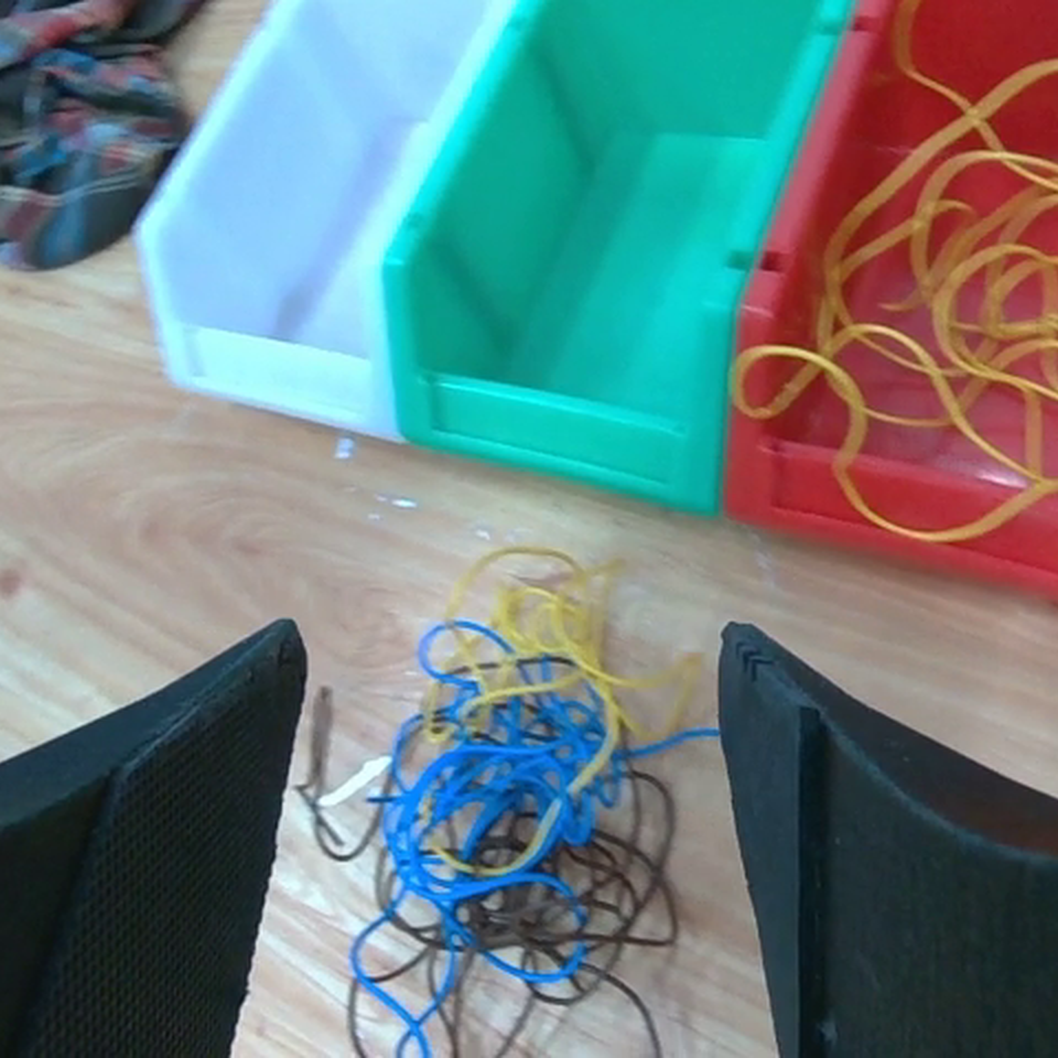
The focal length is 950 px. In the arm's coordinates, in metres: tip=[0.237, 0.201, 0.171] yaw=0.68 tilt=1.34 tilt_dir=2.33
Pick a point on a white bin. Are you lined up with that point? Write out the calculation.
White bin: pixel (276, 208)
Going straight down, the gripper lands at: (701, 815)
Error right in the picture ≈ -0.160 m
Error up in the picture ≈ 0.255 m
Picture right, in the arm's axes = (cos(yaw), sin(yaw)) = (cos(0.68), sin(0.68)) = (0.778, 0.629)
Picture up, in the arm's axes = (-sin(yaw), cos(yaw)) = (-0.629, 0.778)
Move = error right × picture right + error up × picture up = -0.160 × (0.778, 0.629) + 0.255 × (-0.629, 0.778) = (-0.285, 0.098) m
Goal = tip + move = (0.237, 0.201) + (-0.285, 0.098) = (-0.048, 0.299) m
Length of the move = √((-0.285)² + 0.098²) = 0.301 m
Lined up (within 0.02 m)? 0.301 ≥ 0.02, so no
